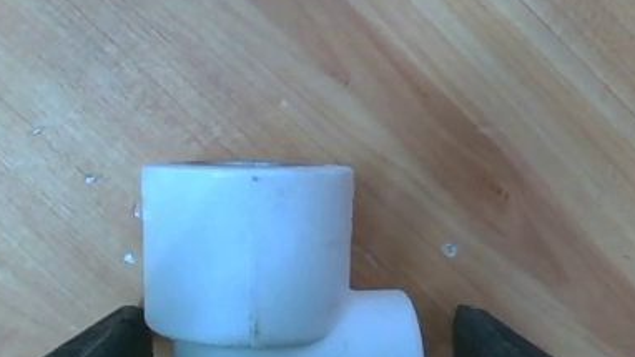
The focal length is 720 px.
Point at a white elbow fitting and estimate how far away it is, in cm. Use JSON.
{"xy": [298, 351], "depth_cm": 12.0}
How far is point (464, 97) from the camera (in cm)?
14.5
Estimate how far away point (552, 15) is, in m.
0.143
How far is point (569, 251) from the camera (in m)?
0.151
